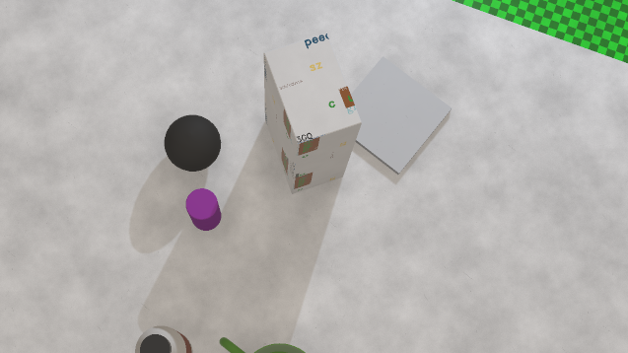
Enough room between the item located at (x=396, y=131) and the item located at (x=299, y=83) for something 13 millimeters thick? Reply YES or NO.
NO.
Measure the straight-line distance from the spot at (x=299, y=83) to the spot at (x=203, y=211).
199 millimeters.
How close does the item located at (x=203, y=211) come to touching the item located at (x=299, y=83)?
88 millimeters.
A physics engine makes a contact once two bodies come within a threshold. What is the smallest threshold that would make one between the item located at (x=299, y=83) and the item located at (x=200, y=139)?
60 millimeters.
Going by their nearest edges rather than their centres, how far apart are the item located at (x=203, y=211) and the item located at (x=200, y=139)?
31 millimeters.
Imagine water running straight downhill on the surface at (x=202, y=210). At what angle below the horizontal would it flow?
0°.
